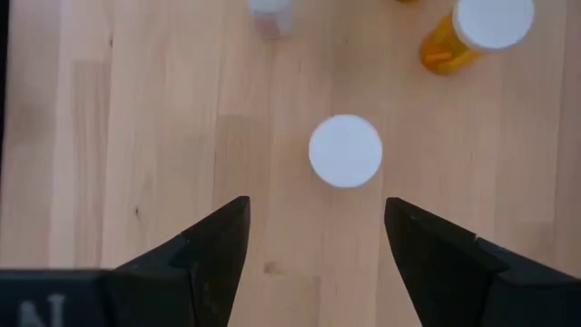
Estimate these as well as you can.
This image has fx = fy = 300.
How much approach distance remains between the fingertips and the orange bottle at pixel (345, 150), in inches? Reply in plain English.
Along the tool axis, the orange bottle at pixel (345, 150) sits beyond the tool tip by 3 in.
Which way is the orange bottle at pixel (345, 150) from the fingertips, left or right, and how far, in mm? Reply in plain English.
In the left-right direction, the orange bottle at pixel (345, 150) is displaced from the claw by 23 mm right.
